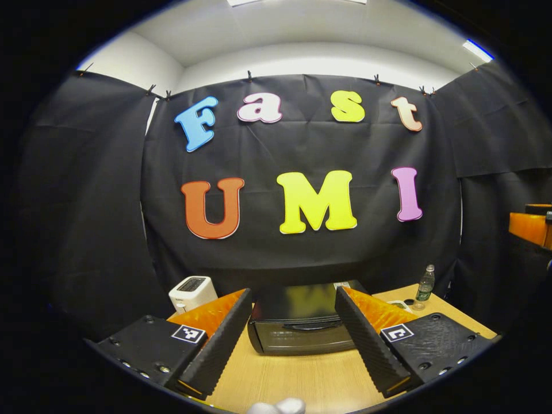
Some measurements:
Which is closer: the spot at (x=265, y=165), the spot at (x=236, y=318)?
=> the spot at (x=236, y=318)
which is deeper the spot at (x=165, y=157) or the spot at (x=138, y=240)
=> the spot at (x=165, y=157)
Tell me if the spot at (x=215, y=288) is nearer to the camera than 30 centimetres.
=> no
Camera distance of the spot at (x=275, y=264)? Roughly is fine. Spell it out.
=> seventy centimetres
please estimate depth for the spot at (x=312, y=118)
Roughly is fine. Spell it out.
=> seventy-three centimetres
